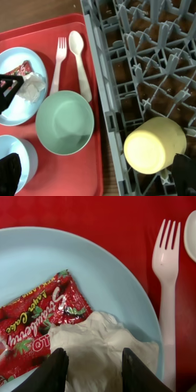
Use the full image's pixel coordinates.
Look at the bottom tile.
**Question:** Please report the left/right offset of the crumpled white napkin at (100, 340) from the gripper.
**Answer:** My estimate is 0.4 cm to the right.

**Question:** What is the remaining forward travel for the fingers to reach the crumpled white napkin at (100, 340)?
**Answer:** Roughly 1.9 cm.

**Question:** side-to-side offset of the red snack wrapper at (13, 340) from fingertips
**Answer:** For the red snack wrapper at (13, 340): 5.4 cm to the left.

